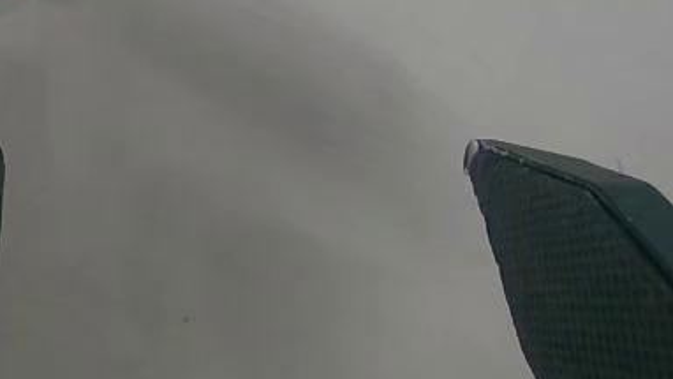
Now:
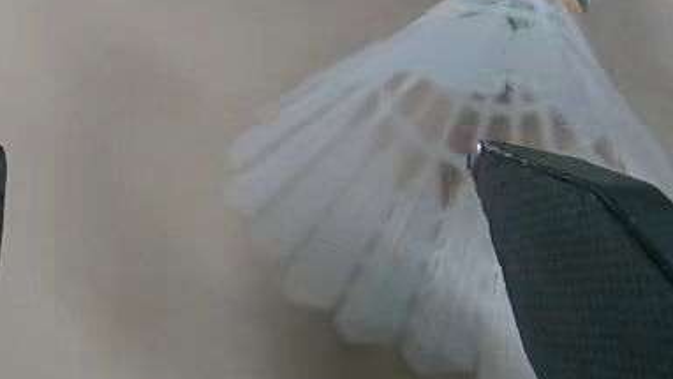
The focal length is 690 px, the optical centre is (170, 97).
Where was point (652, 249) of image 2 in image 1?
on the gripper
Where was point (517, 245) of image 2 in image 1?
on the gripper
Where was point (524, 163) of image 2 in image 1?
on the gripper
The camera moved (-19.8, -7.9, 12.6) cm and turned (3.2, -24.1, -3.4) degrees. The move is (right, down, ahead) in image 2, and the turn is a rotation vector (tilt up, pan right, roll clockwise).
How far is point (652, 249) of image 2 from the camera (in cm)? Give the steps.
Match in image 1: it moves with the camera, so can't triangulate
Depth ≈ 6.5 cm
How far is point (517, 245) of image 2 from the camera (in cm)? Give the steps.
Match in image 1: it moves with the camera, so can't triangulate
Depth ≈ 8.9 cm
